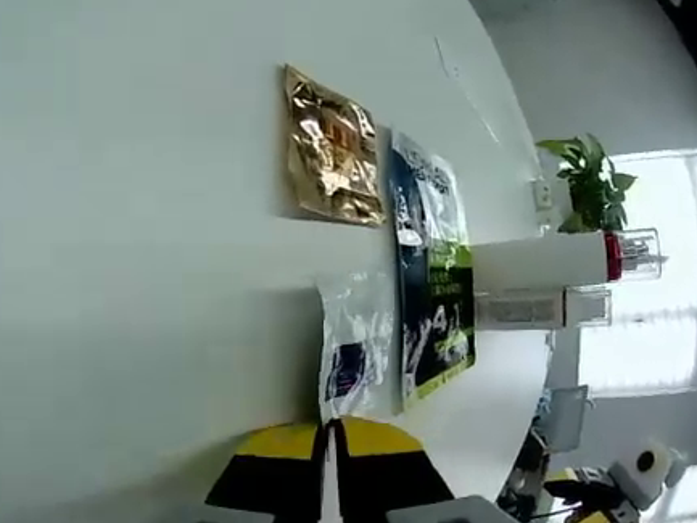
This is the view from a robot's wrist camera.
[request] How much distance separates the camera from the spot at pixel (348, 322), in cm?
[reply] From the viewpoint of this photo, the spot at pixel (348, 322) is 13.2 cm away.
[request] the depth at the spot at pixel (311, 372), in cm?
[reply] In this image, the depth of the spot at pixel (311, 372) is roughly 12.3 cm.
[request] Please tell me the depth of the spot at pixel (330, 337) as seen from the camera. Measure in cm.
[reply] Seen from the camera, the spot at pixel (330, 337) lies at a depth of 12.1 cm.
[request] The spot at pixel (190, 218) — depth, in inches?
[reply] The camera sees the spot at pixel (190, 218) at a depth of 3.7 in.
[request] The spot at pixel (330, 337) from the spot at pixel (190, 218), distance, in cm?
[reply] As the crow flies, the spot at pixel (330, 337) to the spot at pixel (190, 218) is 6.4 cm.
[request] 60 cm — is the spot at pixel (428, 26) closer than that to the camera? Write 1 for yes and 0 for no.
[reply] 1
